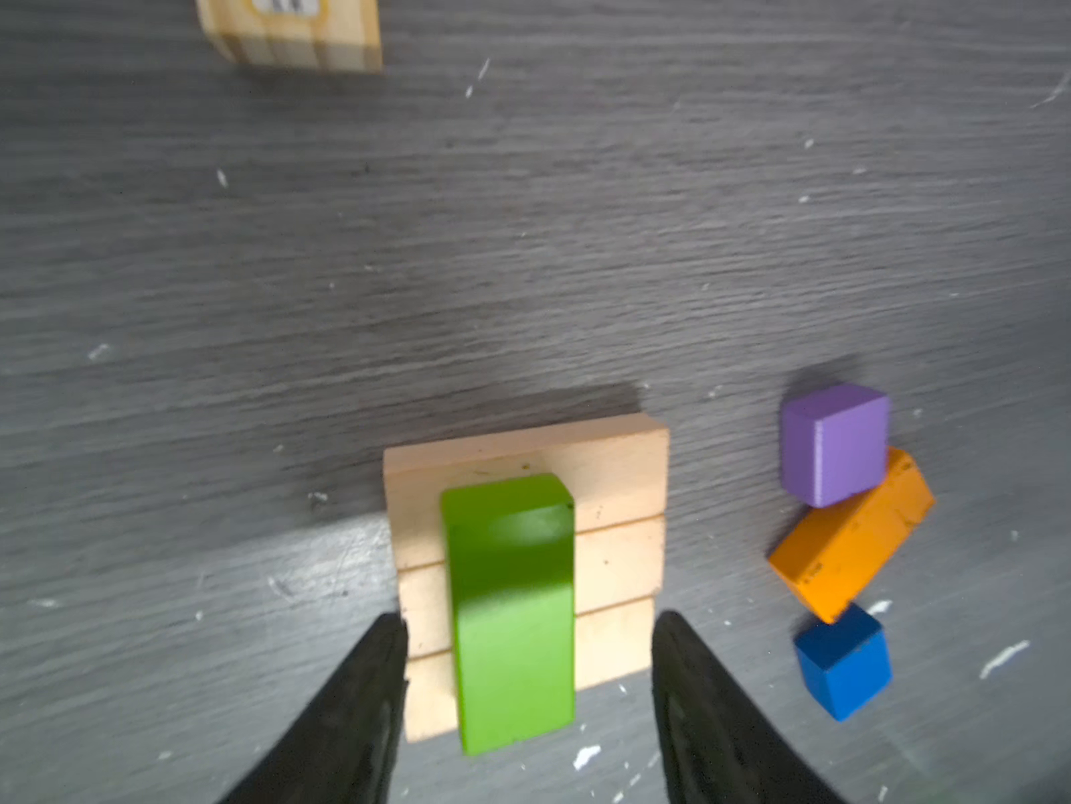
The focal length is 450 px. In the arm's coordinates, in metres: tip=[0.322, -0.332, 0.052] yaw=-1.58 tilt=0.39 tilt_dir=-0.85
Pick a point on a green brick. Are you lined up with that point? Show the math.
Green brick: pixel (511, 520)
Where the gripper would land: (506, 615)
Error right in the picture ≈ 0.001 m
Error up in the picture ≈ 0.022 m
Picture right, in the arm's axes = (cos(yaw), sin(yaw)) = (cos(-1.58), sin(-1.58)) = (-0.009, -1.000)
Picture up, in the arm's axes = (-sin(yaw), cos(yaw)) = (1.000, -0.009)
Move = error right × picture right + error up × picture up = 0.001 × (-0.009, -1.000) + 0.022 × (1.000, -0.009) = (0.022, -0.001) m
Goal = tip + move = (0.322, -0.332) + (0.022, -0.001) = (0.344, -0.333) m
Distance to move = √(0.022² + (-0.001)²) = 0.022 m
Lined up (within 0.02 m)? 0.022 ≥ 0.02, so no
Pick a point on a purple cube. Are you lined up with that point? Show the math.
Purple cube: pixel (832, 423)
Where the gripper would land: (506, 615)
Error right in the picture ≈ 0.106 m
Error up in the picture ≈ 0.030 m
Picture right, in the arm's axes = (cos(yaw), sin(yaw)) = (cos(-1.58), sin(-1.58)) = (-0.009, -1.000)
Picture up, in the arm's axes = (-sin(yaw), cos(yaw)) = (1.000, -0.009)
Move = error right × picture right + error up × picture up = 0.106 × (-0.009, -1.000) + 0.030 × (1.000, -0.009) = (0.029, -0.106) m
Goal = tip + move = (0.322, -0.332) + (0.029, -0.106) = (0.351, -0.438) m
Distance to move = √(0.029² + (-0.106)²) = 0.110 m
Lined up (within 0.02 m)? 0.110 ≥ 0.02, so no
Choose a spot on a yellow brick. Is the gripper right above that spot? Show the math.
Yellow brick: pixel (837, 548)
Where the gripper would land: (506, 615)
Error right in the picture ≈ 0.118 m
Error up in the picture ≈ -0.013 m, ignoring height (the point only appears above the landing spot because of the viewpoint)
Picture right, in the arm's axes = (cos(yaw), sin(yaw)) = (cos(-1.58), sin(-1.58)) = (-0.009, -1.000)
Picture up, in the arm's axes = (-sin(yaw), cos(yaw)) = (1.000, -0.009)
Move = error right × picture right + error up × picture up = 0.118 × (-0.009, -1.000) + (-0.013) × (1.000, -0.009) = (-0.014, -0.118) m
Goal = tip + move = (0.322, -0.332) + (-0.014, -0.118) = (0.308, -0.450) m
Distance to move = √((-0.014)² + (-0.118)²) = 0.119 m
Lined up (within 0.02 m)? 0.119 ≥ 0.02, so no
